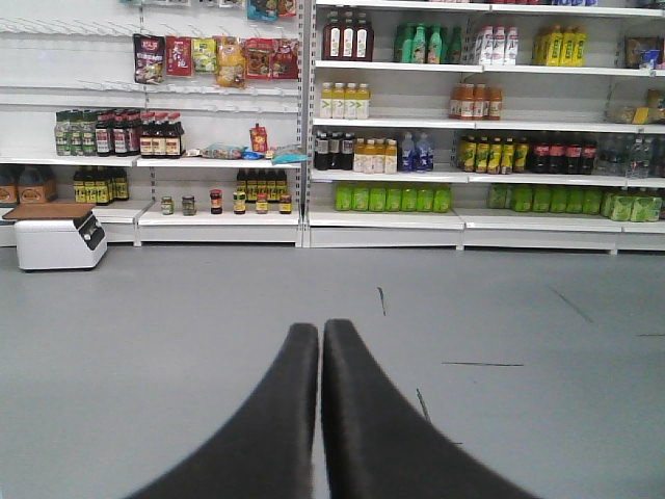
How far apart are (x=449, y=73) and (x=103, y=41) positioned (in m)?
1.950

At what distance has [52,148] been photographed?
10.050 ft

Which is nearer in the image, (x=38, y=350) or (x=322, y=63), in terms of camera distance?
(x=38, y=350)

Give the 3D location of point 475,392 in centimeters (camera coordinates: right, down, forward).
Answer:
(49.3, 52.8, 165.4)

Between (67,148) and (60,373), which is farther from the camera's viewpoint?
(67,148)

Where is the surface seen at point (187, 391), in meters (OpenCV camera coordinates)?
(-0.414, 0.510, 1.606)

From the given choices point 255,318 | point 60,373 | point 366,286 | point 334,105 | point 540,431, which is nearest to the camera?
point 540,431

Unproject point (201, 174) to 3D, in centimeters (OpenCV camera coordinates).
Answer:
(-72.1, -31.9, 310.0)

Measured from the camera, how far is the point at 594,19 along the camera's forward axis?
288.8cm

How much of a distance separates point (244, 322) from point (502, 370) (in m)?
0.963

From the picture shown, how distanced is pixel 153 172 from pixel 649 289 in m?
2.720

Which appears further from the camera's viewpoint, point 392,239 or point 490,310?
point 392,239

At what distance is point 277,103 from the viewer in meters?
3.020

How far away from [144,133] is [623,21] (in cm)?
271.6

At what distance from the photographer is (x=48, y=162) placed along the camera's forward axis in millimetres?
2744

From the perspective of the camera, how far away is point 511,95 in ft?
9.932

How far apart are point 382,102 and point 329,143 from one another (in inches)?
17.30

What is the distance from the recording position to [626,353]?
6.288 feet

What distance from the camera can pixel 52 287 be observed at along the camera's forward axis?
229.7 centimetres

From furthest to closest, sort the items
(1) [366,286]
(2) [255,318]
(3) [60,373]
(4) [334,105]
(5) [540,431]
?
(4) [334,105] > (1) [366,286] > (2) [255,318] > (3) [60,373] > (5) [540,431]

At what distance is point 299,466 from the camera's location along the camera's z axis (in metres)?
0.073

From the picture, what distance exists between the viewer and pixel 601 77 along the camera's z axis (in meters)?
3.016

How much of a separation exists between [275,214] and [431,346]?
1.329m
